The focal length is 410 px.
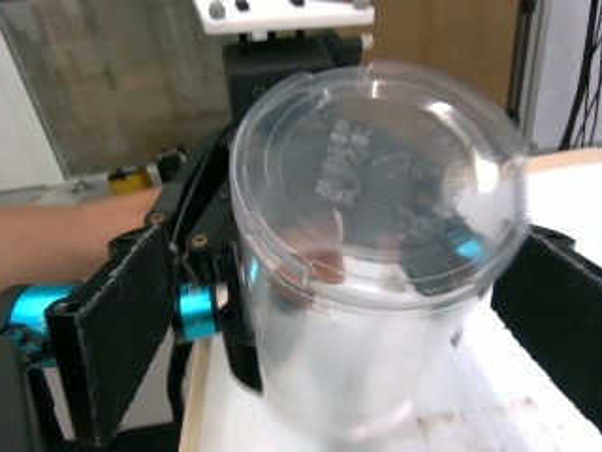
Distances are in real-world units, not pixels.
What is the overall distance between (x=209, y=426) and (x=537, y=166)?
0.547m

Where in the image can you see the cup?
(362, 247)

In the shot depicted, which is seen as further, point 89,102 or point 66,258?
point 89,102

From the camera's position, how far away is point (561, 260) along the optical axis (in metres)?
0.080

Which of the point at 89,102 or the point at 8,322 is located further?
the point at 89,102

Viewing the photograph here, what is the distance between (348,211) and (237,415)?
0.241 m

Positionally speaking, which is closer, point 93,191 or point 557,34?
point 557,34

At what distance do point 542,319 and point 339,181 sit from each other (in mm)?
50

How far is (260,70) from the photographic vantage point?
17.5 centimetres

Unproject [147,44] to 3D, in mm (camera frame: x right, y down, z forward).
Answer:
(-804, -951, 2108)

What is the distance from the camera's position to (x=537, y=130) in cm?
198.8

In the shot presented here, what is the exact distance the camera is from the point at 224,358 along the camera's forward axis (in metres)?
0.323

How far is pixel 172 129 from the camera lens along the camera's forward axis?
2.369 meters

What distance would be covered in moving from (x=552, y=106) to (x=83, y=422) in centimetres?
230.2

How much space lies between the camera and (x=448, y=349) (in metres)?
0.304

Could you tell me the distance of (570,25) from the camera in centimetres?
177.2

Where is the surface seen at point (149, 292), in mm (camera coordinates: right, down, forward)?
(-32, 14, 87)

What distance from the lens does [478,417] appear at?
0.254 meters
